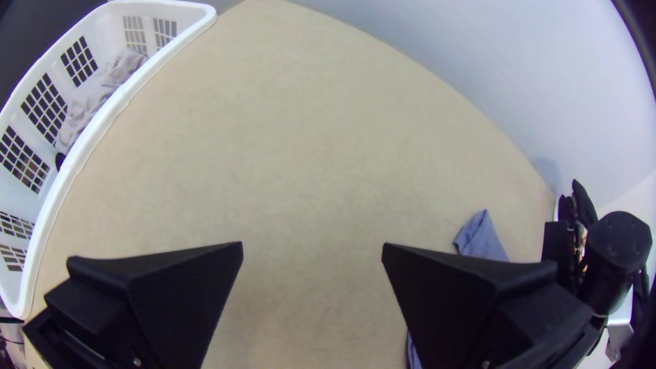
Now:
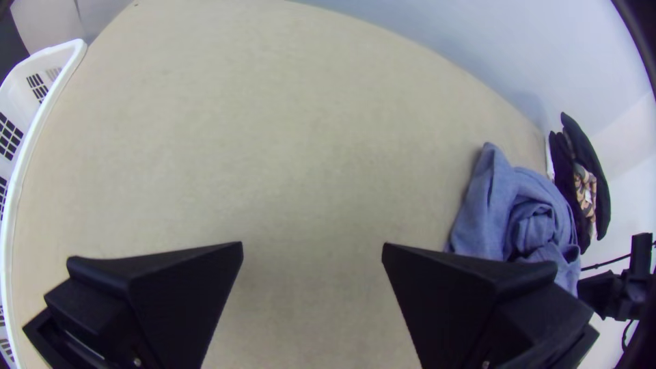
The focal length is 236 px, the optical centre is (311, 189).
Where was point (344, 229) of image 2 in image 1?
[418, 210]
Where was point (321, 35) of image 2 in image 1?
[410, 80]
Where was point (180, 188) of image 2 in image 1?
[319, 151]
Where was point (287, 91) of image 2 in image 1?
[390, 114]
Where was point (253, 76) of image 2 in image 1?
[369, 95]
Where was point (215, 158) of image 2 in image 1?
[346, 140]
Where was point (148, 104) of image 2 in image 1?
[293, 86]
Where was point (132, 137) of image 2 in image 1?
[279, 104]
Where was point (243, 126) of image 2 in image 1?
[364, 127]
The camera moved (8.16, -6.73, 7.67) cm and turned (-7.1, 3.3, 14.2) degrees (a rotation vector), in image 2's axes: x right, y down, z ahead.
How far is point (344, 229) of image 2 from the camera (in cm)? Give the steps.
Match in image 1: (418, 210)
Lens distortion: too large to triangulate
Depth by eye ≈ 18.2 cm
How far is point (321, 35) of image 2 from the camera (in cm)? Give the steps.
Match in image 1: (410, 80)
Lens distortion: too large to triangulate
Depth by eye ≈ 25.4 cm
